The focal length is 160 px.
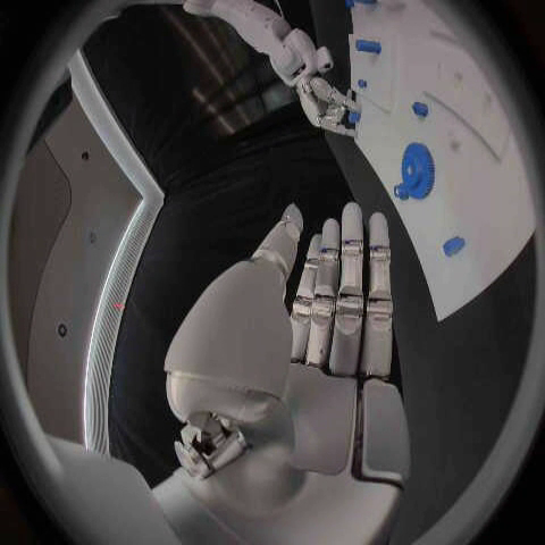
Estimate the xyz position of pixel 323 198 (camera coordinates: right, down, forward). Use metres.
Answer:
(0.276, -0.350, 0.844)

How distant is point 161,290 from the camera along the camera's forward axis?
933mm

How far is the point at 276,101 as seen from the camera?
1.01m

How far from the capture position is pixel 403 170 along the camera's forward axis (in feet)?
0.48

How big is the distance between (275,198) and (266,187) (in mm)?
132

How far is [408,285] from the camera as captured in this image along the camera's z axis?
0.675ft

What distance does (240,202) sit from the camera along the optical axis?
103.3 centimetres

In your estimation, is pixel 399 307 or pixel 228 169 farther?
pixel 228 169

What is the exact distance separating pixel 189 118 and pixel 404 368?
1.85m

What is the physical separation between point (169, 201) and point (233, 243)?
48.70 inches

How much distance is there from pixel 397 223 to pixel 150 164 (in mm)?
2125

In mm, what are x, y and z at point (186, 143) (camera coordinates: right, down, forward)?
(-907, -1045, 1199)

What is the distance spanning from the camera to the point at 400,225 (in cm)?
21.2

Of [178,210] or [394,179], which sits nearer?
[394,179]

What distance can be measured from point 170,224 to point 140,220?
38.7cm

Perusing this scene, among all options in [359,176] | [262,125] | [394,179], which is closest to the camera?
[394,179]

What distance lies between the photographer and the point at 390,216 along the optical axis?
9.54 inches

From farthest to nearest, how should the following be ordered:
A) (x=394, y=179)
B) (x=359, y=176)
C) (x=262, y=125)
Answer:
(x=262, y=125)
(x=359, y=176)
(x=394, y=179)

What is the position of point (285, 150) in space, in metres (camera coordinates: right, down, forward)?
(0.082, -0.844, 1.175)

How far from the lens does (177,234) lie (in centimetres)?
112.7

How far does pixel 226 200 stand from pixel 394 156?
3.678 feet

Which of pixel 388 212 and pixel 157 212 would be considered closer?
pixel 388 212

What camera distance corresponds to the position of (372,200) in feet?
1.00
